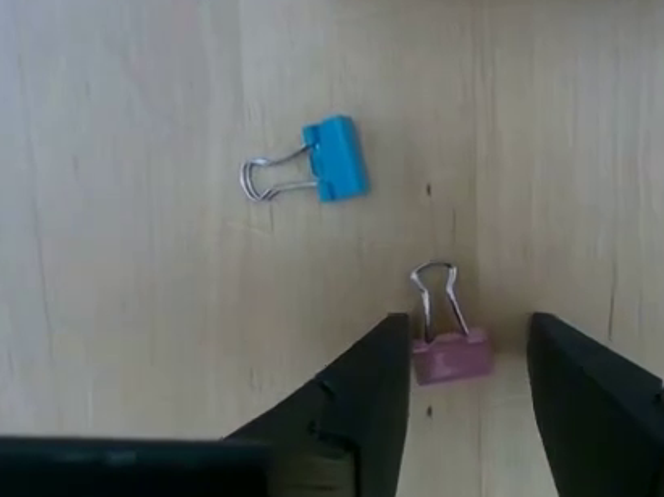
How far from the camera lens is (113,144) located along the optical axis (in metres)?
0.10

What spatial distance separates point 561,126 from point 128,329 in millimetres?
91

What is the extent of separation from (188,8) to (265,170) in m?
0.03

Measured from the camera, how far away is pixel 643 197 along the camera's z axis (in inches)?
3.37

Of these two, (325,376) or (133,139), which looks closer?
(325,376)

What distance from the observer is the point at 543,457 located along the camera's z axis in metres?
0.10

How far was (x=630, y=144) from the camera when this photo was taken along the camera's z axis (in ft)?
0.28

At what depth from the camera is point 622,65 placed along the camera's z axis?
83 mm

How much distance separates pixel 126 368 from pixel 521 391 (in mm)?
77

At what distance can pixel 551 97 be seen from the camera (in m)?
0.09

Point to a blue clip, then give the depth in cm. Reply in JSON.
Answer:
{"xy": [327, 160], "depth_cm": 9.4}

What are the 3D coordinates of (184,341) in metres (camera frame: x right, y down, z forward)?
(-0.028, 0.018, 0.107)

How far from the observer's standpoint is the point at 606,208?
8.7 cm

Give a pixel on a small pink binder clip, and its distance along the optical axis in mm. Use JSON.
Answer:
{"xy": [451, 350], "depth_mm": 94}

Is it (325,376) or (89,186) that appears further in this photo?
(89,186)

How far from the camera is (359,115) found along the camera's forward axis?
3.70 inches

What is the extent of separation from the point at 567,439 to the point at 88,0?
0.369 ft

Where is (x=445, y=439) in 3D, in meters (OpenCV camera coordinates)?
(0.022, 0.037, 0.099)
